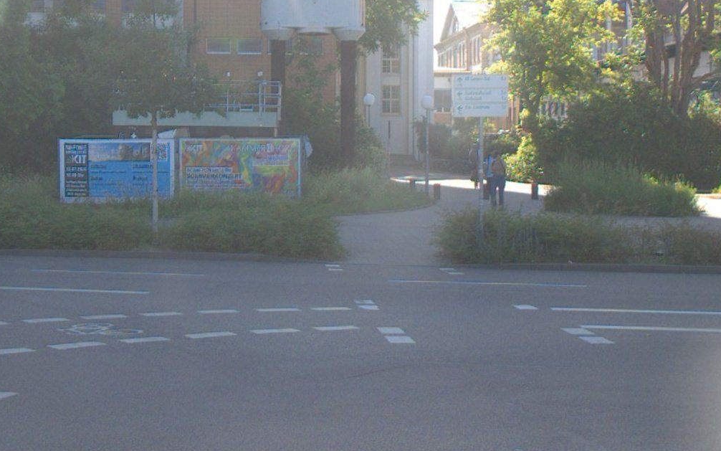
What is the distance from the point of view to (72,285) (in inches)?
651

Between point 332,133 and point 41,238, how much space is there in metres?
21.6

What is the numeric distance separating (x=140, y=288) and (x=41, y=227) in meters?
7.29

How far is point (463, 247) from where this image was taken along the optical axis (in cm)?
2144

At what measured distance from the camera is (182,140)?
31.9 meters

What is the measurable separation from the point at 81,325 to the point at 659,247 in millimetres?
13260

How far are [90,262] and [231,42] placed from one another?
1598 inches

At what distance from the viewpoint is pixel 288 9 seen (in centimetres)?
3877

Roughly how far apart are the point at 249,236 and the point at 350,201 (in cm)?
1057

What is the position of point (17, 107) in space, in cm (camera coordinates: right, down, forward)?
(-1019, -334, 3366)

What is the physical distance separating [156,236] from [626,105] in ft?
111

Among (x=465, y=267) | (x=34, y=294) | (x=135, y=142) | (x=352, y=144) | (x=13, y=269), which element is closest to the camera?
(x=34, y=294)

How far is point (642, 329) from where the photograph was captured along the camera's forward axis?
12447mm

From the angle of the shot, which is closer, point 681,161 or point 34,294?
point 34,294

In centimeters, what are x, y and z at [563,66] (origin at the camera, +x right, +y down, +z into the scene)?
(995, -748, 5758)

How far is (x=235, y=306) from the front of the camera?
14.0m

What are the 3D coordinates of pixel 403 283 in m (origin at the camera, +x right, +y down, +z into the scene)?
(0.62, 0.82, 17.38)

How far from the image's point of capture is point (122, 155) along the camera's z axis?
32042 mm

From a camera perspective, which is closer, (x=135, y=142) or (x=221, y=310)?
(x=221, y=310)

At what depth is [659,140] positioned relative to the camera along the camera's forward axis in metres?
52.3

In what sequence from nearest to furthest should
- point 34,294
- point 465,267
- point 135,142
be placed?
point 34,294
point 465,267
point 135,142

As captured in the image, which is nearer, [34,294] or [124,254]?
[34,294]

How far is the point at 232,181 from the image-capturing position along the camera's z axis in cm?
3219
